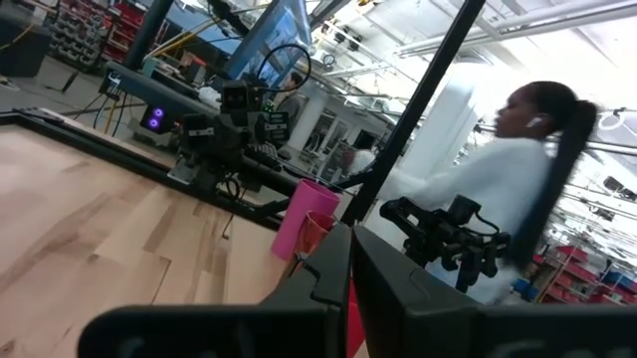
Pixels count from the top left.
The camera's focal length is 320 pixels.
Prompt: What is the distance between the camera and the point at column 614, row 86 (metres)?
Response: Maybe 3.458 metres.

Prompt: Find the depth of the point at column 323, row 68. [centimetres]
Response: Maybe 552.6 centimetres.

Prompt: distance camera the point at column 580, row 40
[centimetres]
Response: Estimated at 315.7 centimetres.

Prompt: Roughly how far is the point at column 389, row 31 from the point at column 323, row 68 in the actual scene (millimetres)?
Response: About 1210 millimetres apart.

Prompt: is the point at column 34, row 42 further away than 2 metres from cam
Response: Yes.

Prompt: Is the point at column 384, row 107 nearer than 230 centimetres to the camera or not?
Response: No.

